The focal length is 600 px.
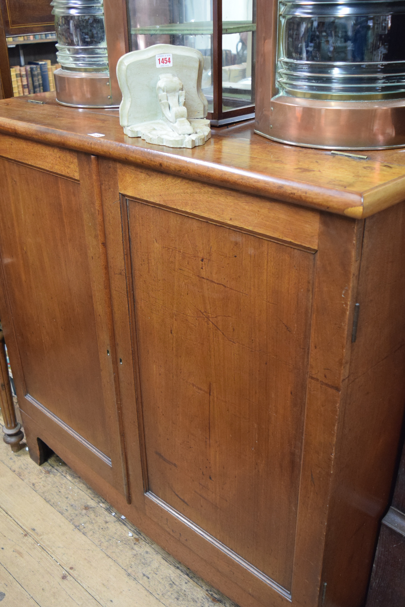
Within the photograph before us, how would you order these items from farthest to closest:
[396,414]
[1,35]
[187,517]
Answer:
[1,35] → [187,517] → [396,414]

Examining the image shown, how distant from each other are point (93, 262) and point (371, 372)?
2.12 feet

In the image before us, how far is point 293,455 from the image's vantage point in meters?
1.08

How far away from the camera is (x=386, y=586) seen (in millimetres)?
1327

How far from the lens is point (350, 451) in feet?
3.44

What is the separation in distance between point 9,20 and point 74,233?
3.63 feet

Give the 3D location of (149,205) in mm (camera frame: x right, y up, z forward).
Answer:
(-99, 182, 1131)

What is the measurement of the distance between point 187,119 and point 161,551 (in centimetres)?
118

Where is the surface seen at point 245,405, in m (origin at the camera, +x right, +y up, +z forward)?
(0.08, -0.19, 1.12)

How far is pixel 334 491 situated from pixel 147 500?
627mm

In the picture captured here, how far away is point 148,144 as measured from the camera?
1091 millimetres

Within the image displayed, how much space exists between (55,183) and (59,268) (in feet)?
0.74

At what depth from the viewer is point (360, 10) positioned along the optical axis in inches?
36.9

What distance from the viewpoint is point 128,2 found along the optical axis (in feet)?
4.21

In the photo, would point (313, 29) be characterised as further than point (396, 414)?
No

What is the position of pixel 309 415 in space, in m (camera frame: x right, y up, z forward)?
(0.18, -0.18, 0.99)

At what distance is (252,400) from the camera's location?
43.5 inches

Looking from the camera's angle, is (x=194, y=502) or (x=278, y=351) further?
(x=194, y=502)

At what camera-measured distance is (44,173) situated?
53.6 inches

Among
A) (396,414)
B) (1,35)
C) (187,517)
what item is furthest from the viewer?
(1,35)

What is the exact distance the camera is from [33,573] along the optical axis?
161 centimetres

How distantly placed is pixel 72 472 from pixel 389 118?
150 cm

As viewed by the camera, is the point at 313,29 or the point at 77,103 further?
the point at 77,103
